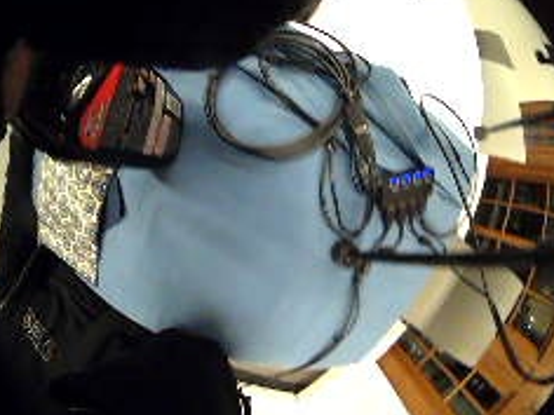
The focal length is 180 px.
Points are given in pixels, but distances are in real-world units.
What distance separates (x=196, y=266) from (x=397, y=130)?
0.293m

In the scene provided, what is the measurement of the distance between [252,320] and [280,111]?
0.847 ft

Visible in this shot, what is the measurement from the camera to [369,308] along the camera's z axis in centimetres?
20.5

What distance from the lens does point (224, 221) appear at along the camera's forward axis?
194 millimetres

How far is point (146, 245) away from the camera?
0.655 feet

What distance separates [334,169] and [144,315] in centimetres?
35.7

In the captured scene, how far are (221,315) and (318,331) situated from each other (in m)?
0.134

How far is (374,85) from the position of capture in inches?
6.51

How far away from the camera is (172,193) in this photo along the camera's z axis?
0.192 meters

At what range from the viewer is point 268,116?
0.182 m

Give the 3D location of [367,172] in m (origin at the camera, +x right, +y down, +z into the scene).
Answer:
(0.095, -0.038, 0.173)

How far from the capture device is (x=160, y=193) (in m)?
0.192

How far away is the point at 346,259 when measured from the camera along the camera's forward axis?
0.182 m

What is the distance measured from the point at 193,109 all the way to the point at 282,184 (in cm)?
13.8

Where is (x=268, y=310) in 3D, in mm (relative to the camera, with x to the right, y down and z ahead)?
(-11, 131, 203)

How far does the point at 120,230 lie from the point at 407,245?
39.4cm

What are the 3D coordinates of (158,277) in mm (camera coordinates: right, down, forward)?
(-164, 94, 204)

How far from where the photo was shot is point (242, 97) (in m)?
0.181
